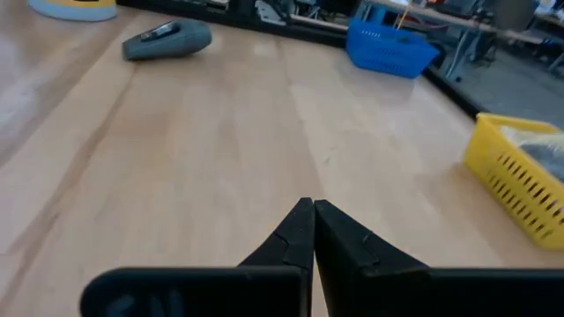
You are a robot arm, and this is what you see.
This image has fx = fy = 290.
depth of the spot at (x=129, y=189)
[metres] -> 0.208 m.
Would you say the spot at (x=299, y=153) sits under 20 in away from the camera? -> Yes.
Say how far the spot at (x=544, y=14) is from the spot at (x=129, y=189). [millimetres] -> 4415 mm.
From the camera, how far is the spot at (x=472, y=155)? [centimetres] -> 33.3 cm.
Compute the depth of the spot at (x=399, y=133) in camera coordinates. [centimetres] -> 36.9 cm.
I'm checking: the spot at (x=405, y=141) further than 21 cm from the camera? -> Yes.
